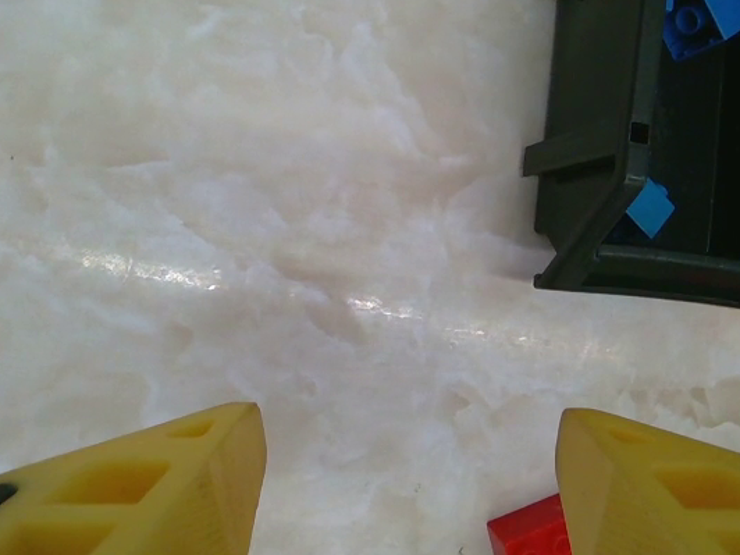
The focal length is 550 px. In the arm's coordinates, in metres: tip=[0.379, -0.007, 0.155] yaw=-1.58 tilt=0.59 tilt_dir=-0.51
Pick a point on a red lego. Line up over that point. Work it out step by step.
Red lego: at (532, 534)
Spot straight below the gripper: (307, 335)
Error right in the picture ~ 0.095 m
Error up in the picture ~ -0.087 m
Picture right, in the arm's axes = (cos(yaw), sin(yaw)) = (cos(-1.58), sin(-1.58)) = (-0.009, -1.000)
Picture up, in the arm's axes = (-sin(yaw), cos(yaw)) = (1.000, -0.009)
Move = error right * picture right + error up * picture up = 0.095 * (-0.009, -1.000) + (-0.087) * (1.000, -0.009) = (-0.088, -0.094) m
Goal = tip + move = (0.379, -0.007) + (-0.088, -0.094) = (0.291, -0.101) m
Length of the move = sqrt((-0.088)**2 + (-0.094)**2) = 0.129 m
Lined up to begin with (within 0.02 m)? 0.129 >= 0.02, so no
